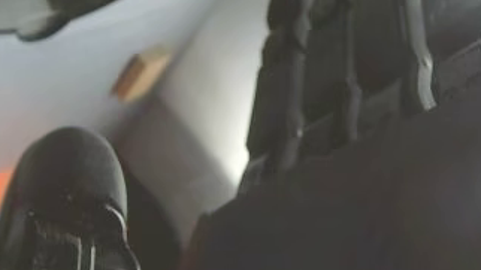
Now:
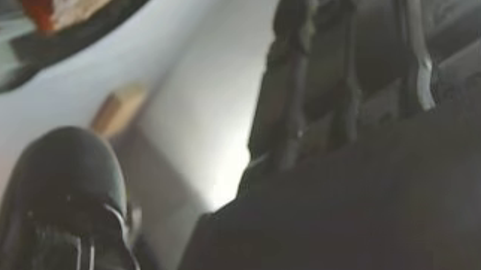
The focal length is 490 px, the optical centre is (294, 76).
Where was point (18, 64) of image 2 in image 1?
[49, 13]
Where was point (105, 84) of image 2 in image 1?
[130, 43]
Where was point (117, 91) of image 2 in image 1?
[141, 53]
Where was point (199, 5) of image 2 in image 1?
out of view
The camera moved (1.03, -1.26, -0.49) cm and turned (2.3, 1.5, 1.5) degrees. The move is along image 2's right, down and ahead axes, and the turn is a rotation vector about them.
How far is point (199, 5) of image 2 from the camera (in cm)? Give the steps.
Same point in image 1: out of view, so can't triangulate
Estimated depth ≈ 38.8 cm
